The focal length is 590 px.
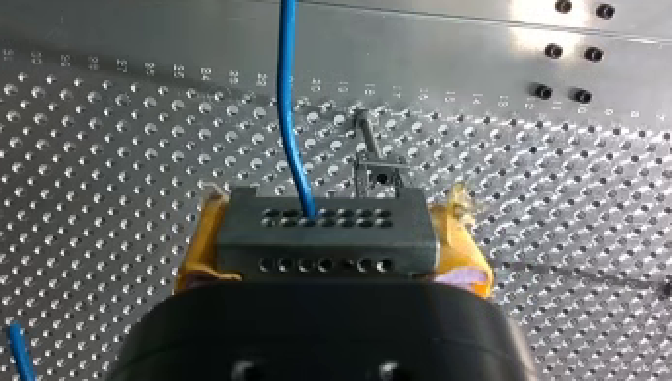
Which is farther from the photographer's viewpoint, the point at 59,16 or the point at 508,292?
the point at 508,292

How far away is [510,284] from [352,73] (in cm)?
23.6

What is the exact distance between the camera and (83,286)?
0.505 m

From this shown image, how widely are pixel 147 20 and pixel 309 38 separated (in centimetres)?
11.6

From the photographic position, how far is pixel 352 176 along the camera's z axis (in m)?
0.482

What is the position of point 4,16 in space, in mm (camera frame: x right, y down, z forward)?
(-240, -126, 427)

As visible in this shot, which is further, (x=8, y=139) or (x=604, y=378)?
(x=604, y=378)

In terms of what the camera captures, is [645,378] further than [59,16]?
Yes

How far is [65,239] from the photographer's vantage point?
486 mm

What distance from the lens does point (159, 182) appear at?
471 millimetres

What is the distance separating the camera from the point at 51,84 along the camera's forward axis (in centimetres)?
43.6

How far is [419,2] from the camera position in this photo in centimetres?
43.3

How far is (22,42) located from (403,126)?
0.956ft

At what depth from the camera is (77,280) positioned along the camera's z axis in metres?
0.500

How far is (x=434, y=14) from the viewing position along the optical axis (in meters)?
0.437

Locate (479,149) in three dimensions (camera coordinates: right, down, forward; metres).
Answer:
(0.116, -0.033, 0.478)

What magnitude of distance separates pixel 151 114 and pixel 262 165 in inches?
3.64
